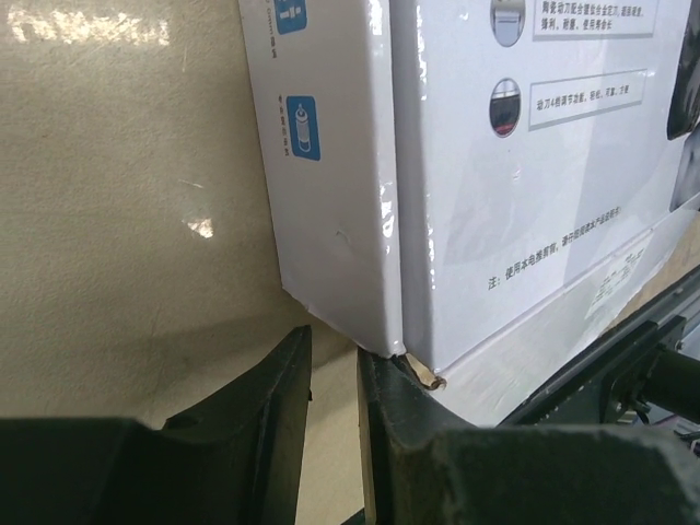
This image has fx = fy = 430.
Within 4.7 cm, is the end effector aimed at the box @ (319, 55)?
no
